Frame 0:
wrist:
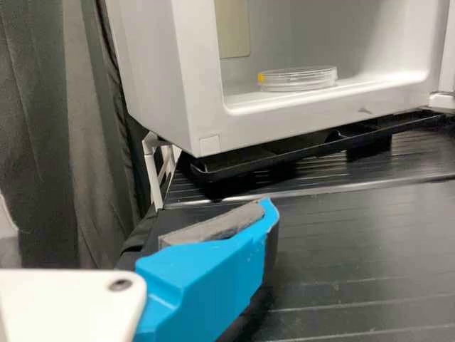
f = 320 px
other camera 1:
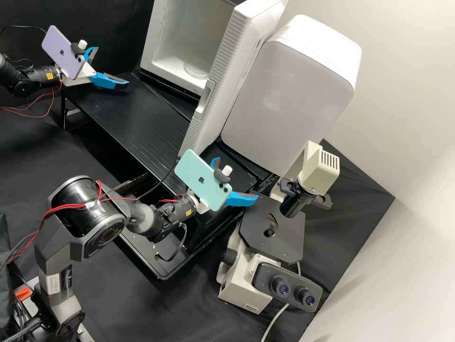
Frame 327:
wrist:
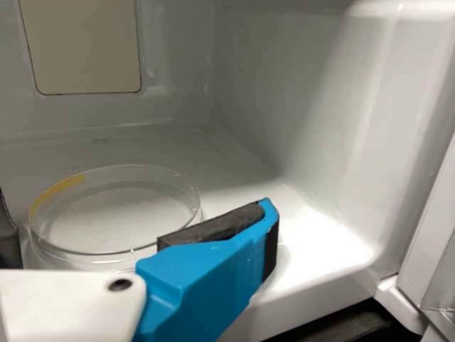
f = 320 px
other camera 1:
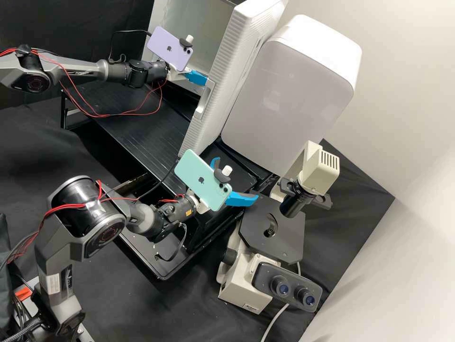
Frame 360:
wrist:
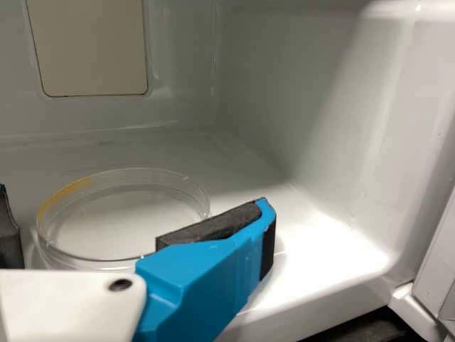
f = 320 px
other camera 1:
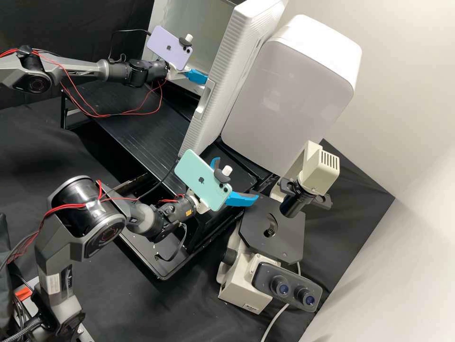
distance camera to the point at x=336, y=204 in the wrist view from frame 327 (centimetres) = 21
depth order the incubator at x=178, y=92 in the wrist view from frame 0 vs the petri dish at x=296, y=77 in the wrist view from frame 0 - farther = petri dish
